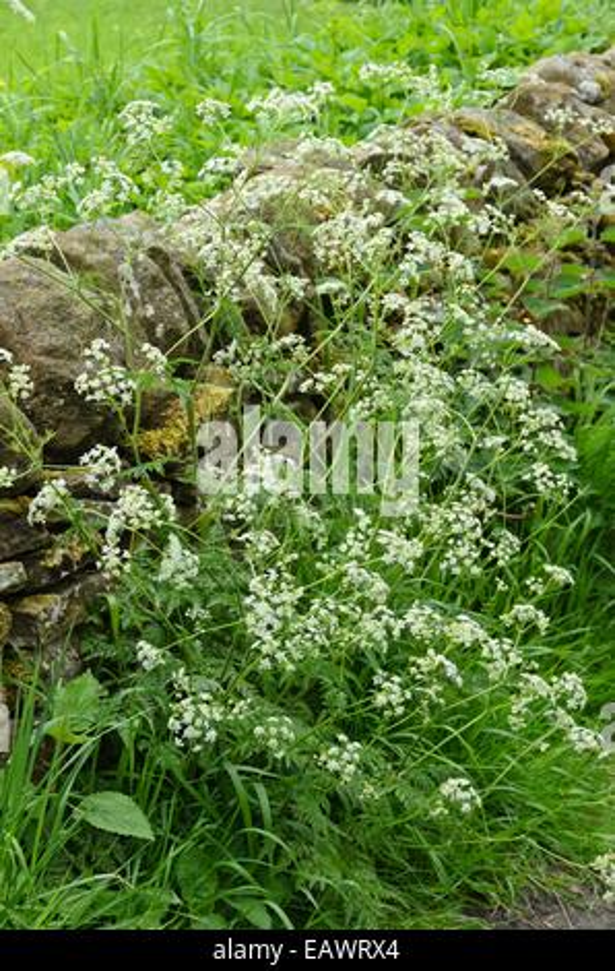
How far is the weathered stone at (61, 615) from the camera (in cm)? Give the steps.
Opposite edges: (10, 625), (103, 592)
Real size ≈ 22.4 cm
Apparent size = √((103 - 10)² + (625 - 592)²) = 99 px
Focal length ≈ 1960 px
Depth = focal length · real size / apparent size = 1960 · 22.4 / 99 = 443.5 cm
